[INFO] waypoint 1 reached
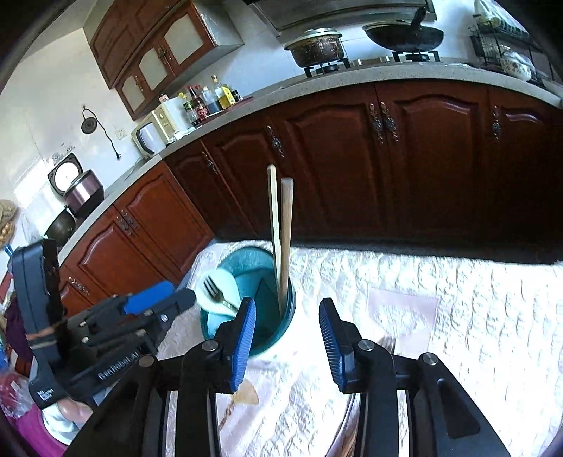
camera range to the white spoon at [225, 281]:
26.1 cm
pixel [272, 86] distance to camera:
102.4 cm
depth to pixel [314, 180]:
86.4 cm
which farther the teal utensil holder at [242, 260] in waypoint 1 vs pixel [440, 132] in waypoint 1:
Pixel [440, 132] in waypoint 1
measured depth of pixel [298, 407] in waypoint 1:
22.4 cm
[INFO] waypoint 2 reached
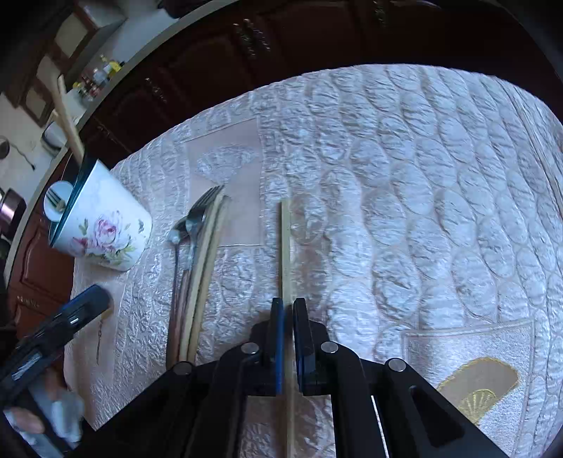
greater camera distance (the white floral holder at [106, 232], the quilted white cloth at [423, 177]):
The white floral holder
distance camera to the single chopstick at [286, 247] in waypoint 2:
15.3 cm
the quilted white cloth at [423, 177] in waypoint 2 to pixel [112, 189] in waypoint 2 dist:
29.7 cm
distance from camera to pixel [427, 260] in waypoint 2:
11.3 cm
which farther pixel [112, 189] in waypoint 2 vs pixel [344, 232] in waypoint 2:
Pixel [112, 189] in waypoint 2
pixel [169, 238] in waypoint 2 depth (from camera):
20.8 cm
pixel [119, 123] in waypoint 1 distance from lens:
115.5 cm
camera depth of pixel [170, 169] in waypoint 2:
23.2 cm
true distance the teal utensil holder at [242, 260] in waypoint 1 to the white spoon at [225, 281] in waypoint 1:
3.5 cm
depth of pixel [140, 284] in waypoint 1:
103.7 cm
